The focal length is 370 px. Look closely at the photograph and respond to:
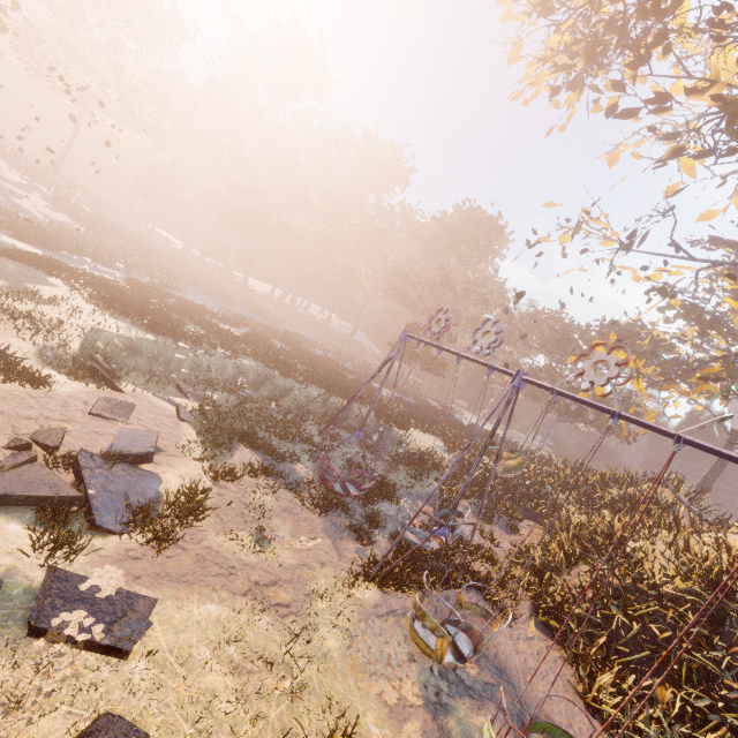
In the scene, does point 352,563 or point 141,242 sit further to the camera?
point 141,242

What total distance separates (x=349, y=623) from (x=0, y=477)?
710 cm

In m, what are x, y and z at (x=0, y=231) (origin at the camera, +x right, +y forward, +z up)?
(-25.46, 25.50, 9.52)

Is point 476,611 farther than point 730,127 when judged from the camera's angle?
No

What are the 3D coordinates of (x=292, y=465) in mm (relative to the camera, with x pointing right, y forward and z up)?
(-2778, 13367, -3488)

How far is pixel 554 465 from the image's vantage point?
2720cm

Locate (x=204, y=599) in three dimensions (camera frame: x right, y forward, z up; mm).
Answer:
(-2900, 6512, -4060)

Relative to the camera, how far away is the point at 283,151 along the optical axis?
5953 cm

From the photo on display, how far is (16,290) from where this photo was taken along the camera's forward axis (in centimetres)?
1563

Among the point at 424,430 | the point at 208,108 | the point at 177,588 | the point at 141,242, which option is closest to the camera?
the point at 177,588

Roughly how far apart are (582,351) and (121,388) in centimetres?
4456

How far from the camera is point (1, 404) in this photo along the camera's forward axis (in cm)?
909

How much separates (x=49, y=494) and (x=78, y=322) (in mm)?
11084

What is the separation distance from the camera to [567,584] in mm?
11266

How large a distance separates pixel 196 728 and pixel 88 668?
1.58 meters

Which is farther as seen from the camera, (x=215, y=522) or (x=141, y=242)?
(x=141, y=242)

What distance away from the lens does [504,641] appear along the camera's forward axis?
936 centimetres

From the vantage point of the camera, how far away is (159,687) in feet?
16.0

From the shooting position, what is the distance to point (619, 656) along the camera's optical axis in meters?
9.91

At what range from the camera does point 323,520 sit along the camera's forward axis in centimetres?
1121

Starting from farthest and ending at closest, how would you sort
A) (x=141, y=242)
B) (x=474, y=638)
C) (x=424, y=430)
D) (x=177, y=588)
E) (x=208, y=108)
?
(x=208, y=108) → (x=141, y=242) → (x=424, y=430) → (x=474, y=638) → (x=177, y=588)

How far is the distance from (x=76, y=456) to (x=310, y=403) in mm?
13866

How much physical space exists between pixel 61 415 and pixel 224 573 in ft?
21.6
